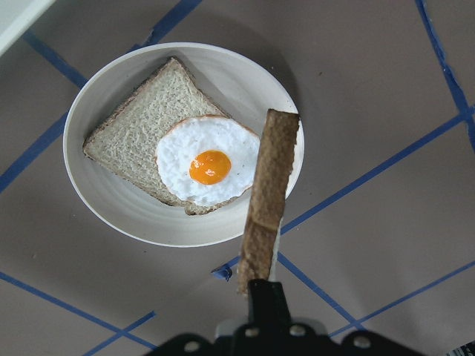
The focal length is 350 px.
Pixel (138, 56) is 0.03 m above the table.
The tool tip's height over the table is 0.18 m.
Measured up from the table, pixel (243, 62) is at 0.03 m.
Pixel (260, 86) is 0.02 m above the table.
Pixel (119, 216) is 0.02 m above the table.
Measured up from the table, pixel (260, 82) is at 0.02 m.
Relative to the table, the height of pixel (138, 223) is 0.02 m.
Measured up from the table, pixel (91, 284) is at 0.00 m.
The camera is 0.28 m above the table.
